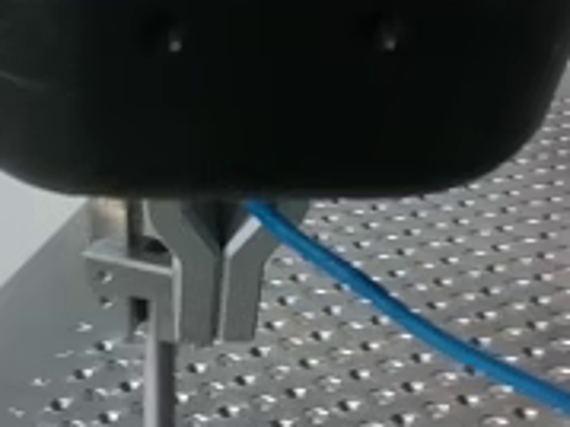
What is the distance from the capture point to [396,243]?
47.8 cm

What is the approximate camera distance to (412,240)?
481mm

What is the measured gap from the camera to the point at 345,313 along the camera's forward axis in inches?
16.59

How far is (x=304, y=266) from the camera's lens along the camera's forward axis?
17.92 inches

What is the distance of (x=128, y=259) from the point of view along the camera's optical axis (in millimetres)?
210

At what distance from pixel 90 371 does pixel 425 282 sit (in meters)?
0.16

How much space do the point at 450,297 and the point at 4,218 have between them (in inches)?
48.66

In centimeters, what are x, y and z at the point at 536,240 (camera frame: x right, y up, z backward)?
(11.9, -1.3, -48.9)

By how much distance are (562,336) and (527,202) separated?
4.73 inches

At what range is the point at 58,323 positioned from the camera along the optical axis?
0.40 m

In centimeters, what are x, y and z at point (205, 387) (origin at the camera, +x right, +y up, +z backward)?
(-3.0, -6.7, -37.3)

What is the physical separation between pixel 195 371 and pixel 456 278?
135 mm

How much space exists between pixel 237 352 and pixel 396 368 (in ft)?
0.21

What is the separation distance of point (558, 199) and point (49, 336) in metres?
0.28

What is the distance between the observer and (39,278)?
43.0cm

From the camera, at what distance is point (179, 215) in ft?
0.65

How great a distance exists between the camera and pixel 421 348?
0.40 metres

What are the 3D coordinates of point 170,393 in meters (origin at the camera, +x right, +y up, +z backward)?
(-0.028, -0.045, -0.238)
